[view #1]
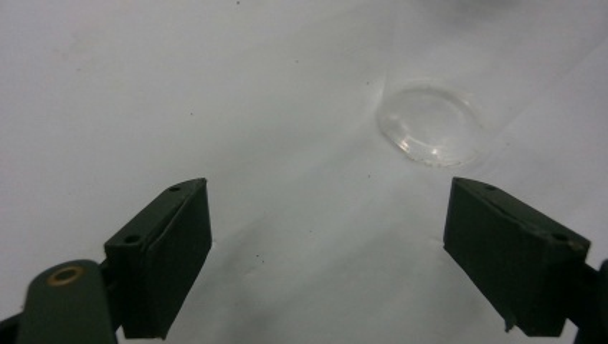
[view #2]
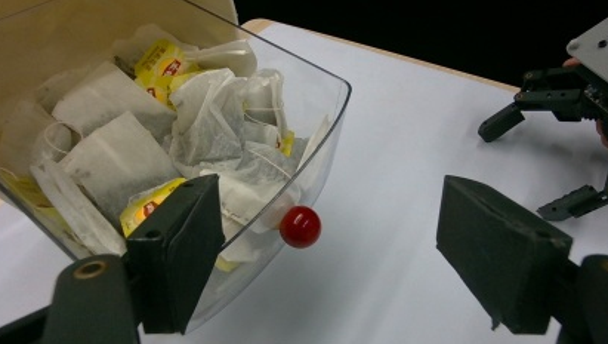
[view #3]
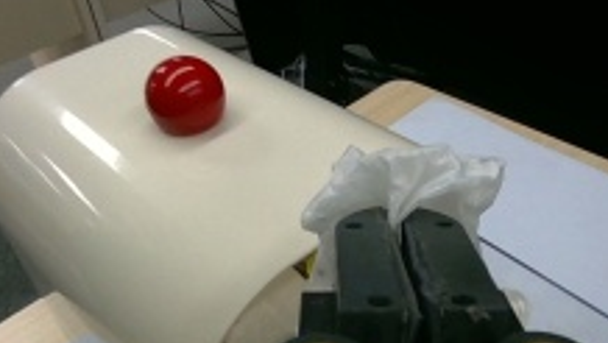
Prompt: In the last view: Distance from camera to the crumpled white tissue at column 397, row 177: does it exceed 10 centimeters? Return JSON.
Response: {"answer": true}

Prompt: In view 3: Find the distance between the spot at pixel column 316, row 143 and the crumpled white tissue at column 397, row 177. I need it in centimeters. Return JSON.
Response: {"answer_cm": 7}

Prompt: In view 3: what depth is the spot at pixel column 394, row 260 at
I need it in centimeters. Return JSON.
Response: {"answer_cm": 9}

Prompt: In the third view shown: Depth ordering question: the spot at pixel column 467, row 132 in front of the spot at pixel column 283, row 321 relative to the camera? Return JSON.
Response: {"answer": false}

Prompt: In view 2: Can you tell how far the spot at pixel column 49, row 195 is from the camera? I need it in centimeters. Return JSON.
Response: {"answer_cm": 12}

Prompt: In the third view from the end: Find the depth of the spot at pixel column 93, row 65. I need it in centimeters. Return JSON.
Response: {"answer_cm": 16}

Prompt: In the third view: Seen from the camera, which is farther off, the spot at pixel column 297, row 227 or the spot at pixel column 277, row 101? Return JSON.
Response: {"answer": "spot at pixel column 277, row 101"}

